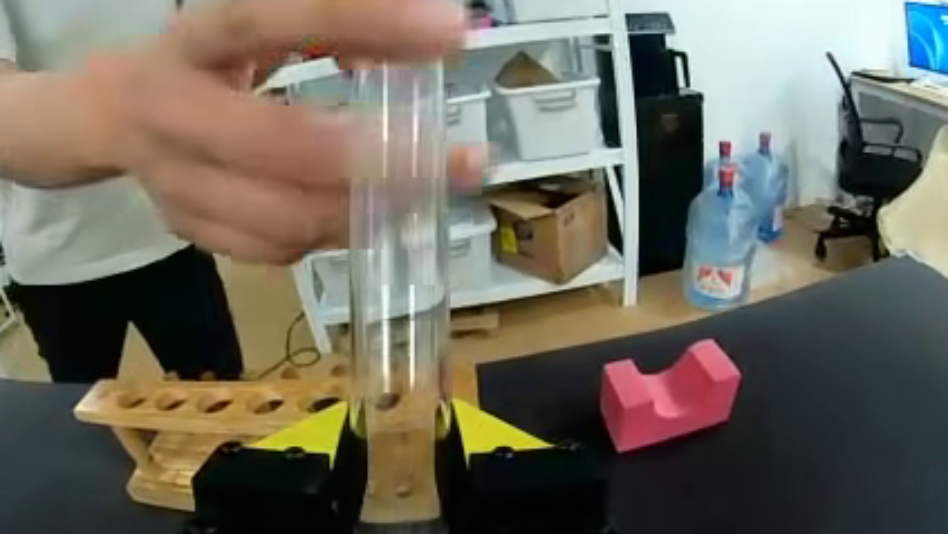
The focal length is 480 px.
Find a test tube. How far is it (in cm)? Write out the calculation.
Position in the image: (397, 191)
Endpoints: (352, 421), (447, 420)
Span in pixels = √((447 − 352)² + (421 − 420)²) = 95 px
Real span ≈ 1.9 cm
Depth = focal length × real span ÷ span in pixels = 480 × 1.9 ÷ 95 = 9.6 cm
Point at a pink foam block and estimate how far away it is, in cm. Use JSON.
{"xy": [682, 400], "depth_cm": 24.0}
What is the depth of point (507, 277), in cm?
161.9
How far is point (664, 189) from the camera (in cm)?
159.5
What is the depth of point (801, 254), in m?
1.532
